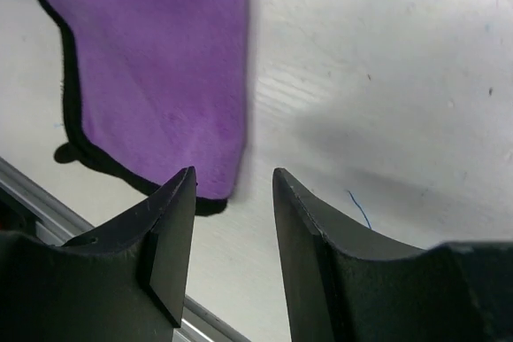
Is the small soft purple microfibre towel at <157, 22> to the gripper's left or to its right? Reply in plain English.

Relative to the gripper, the small soft purple microfibre towel at <157, 22> is on the left.

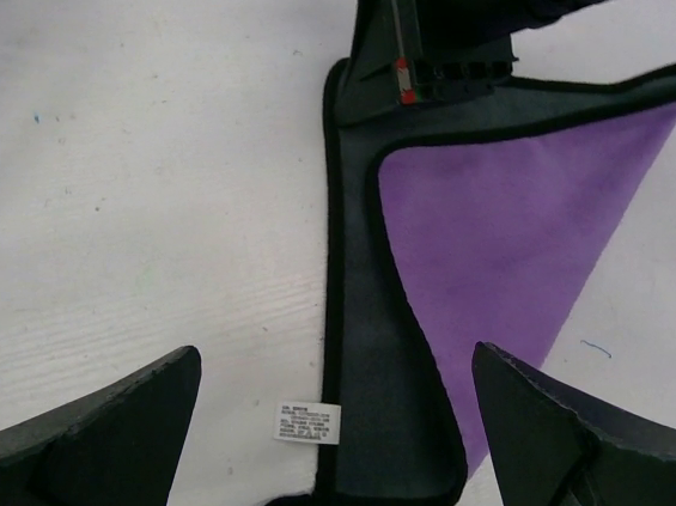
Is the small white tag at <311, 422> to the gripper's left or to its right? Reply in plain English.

Relative to the gripper, the small white tag at <311, 422> is on the left.

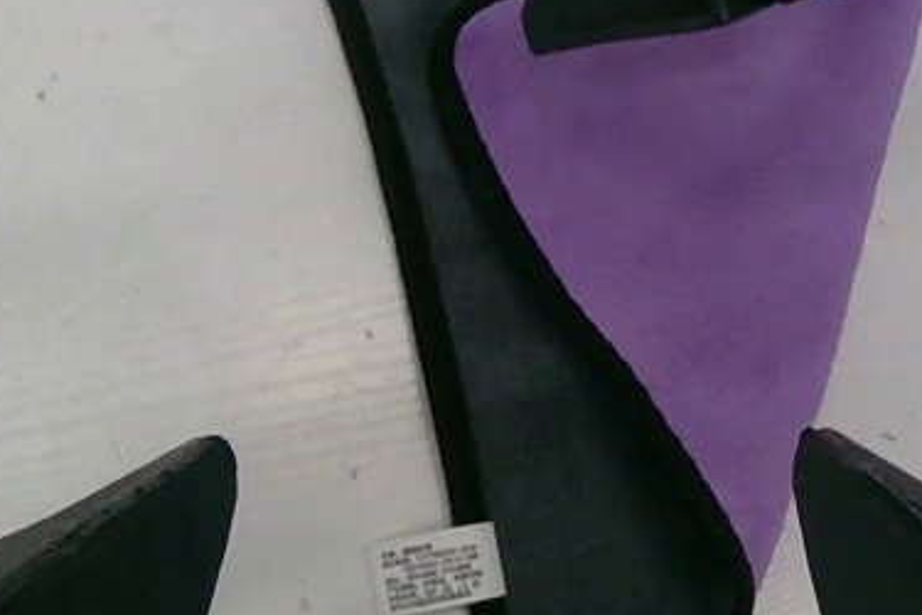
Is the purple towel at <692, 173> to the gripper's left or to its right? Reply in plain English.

Relative to the gripper, the purple towel at <692, 173> is on the right.

